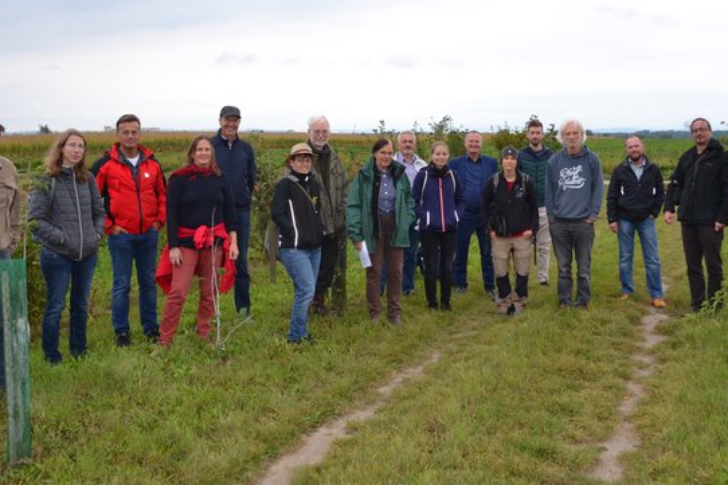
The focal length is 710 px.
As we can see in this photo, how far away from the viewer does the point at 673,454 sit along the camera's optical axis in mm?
4495

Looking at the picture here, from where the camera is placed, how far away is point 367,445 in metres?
4.89

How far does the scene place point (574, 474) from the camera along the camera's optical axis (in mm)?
4365

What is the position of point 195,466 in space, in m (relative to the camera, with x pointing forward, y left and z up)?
(4.71, 1.09, -1.45)

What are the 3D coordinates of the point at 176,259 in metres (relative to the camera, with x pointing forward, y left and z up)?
(7.04, 1.82, -0.17)

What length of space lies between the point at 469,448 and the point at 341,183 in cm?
418

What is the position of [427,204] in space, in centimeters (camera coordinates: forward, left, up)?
(859, -78, 46)

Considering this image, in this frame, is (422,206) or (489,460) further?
(422,206)

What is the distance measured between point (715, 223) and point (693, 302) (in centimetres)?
100

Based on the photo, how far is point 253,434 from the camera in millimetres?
5179

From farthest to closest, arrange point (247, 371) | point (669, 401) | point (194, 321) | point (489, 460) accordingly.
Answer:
point (194, 321)
point (247, 371)
point (669, 401)
point (489, 460)

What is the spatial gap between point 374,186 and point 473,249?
676 cm

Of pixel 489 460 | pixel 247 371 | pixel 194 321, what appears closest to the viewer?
pixel 489 460

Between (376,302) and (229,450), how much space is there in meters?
3.51

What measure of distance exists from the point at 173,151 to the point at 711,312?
127 feet

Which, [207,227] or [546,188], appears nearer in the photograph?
[207,227]

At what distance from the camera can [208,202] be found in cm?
714

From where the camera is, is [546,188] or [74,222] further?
[546,188]

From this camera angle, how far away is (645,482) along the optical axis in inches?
165

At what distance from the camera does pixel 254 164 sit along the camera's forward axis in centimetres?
856

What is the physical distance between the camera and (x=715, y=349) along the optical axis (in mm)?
6444

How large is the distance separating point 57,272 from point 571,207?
5.59 metres

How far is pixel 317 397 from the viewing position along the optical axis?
5.92 meters
